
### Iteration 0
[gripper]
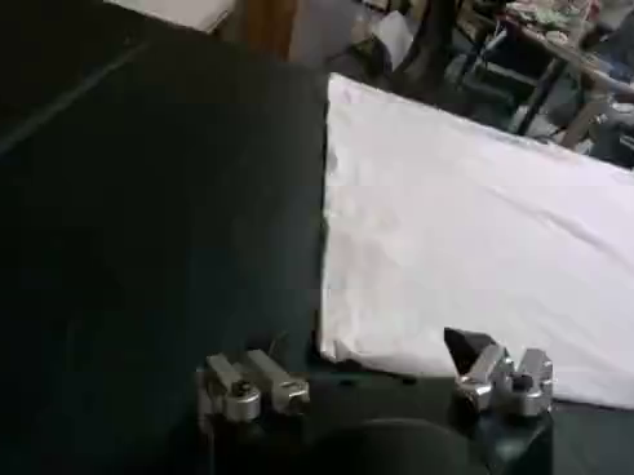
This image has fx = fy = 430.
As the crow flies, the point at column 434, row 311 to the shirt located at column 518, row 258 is 12.7 cm.

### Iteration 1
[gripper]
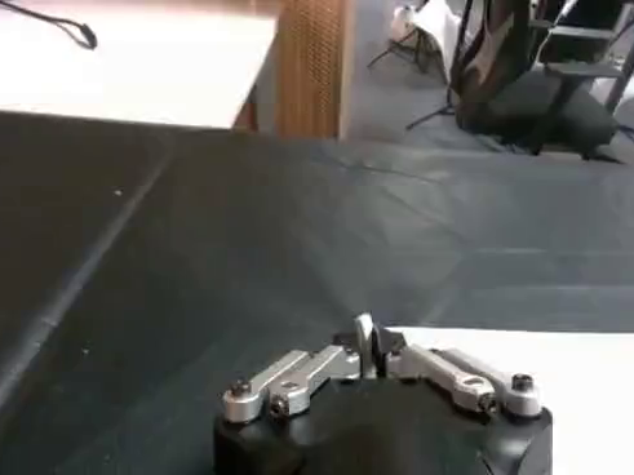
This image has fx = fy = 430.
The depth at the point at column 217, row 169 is 34.0 cm.
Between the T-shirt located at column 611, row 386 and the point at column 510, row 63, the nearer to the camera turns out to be the T-shirt located at column 611, row 386.

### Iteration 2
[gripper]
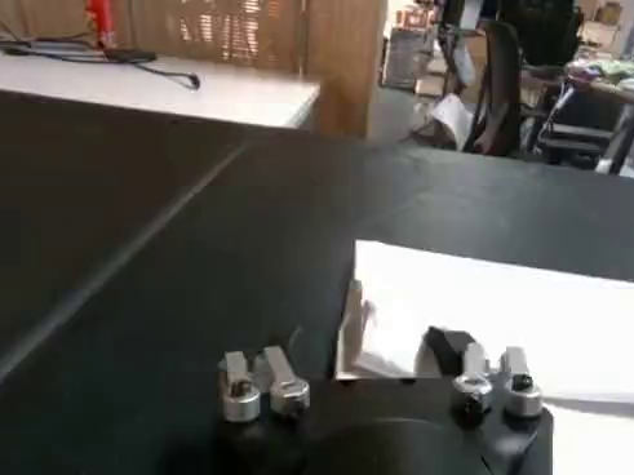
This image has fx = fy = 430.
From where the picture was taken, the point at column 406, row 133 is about 386.0 cm away.
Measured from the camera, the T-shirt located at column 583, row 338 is 24.6 cm away.
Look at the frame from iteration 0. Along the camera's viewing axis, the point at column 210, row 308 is 24.6 cm out.
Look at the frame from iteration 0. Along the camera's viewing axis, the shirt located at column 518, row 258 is 36.9 cm out.
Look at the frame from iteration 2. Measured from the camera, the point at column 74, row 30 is 135.2 cm away.
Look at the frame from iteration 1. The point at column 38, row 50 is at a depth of 54.5 cm.
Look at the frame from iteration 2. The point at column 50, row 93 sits 75.0 cm from the camera.
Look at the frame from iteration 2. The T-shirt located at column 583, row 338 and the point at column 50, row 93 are 84.8 cm apart.
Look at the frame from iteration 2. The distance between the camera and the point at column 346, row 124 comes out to 112.6 cm.
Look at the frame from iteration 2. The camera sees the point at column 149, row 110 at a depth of 64.6 cm.
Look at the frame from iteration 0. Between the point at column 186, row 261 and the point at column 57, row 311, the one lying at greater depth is the point at column 186, row 261.
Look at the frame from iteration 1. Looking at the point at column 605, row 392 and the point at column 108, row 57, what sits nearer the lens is the point at column 605, row 392.
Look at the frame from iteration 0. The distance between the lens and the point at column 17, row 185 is 27.4 cm.
